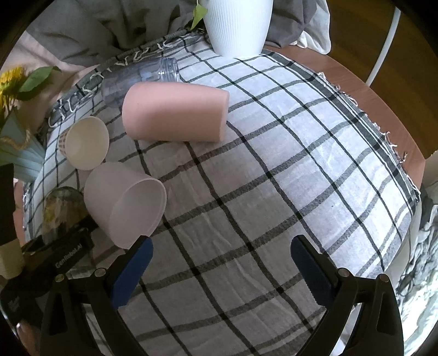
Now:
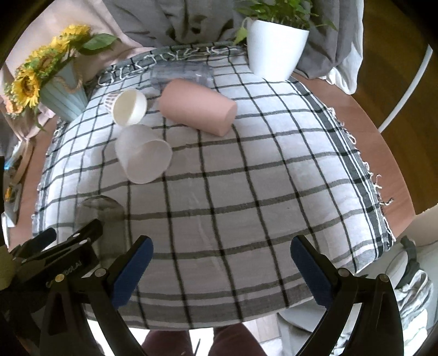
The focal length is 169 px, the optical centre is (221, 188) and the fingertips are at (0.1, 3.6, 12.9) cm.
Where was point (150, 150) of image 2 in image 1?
[135, 197]
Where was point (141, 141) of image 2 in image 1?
[121, 189]
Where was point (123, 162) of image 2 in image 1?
[100, 221]
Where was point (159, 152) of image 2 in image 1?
[149, 196]
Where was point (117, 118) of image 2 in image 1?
[76, 161]
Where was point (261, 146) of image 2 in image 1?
[273, 138]
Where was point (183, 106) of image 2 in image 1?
[156, 117]
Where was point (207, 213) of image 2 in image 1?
[245, 251]
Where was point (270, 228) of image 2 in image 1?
[322, 238]
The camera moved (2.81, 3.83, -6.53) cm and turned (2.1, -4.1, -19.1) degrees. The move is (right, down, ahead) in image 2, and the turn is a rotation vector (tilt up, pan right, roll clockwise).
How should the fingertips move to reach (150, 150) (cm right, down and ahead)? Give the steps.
In image 1: (135, 197)
Lens distortion: too large to triangulate
Depth ~ 19.7 cm
Right of the camera ~ -9.0 cm
Down from the camera ~ -4.8 cm
From the fingertips = (right, down, depth) - fingertips = (-9.0, -4.8, 19.7) - (0.1, 3.6, 12.9) = (-9.1, -8.4, 6.8) cm
Would closing now pinch that exact spot? no
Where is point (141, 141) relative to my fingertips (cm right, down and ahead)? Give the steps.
In image 1: (121, 189)
Lens distortion: too large to triangulate
Depth ~ 17.5 cm
Right of the camera ~ -9.3 cm
Down from the camera ~ -5.4 cm
From the fingertips = (right, down, depth) - fingertips = (-9.3, -5.4, 17.5) - (0.1, 3.6, 12.9) = (-9.4, -9.0, 4.6) cm
Would closing now pinch that exact spot? no
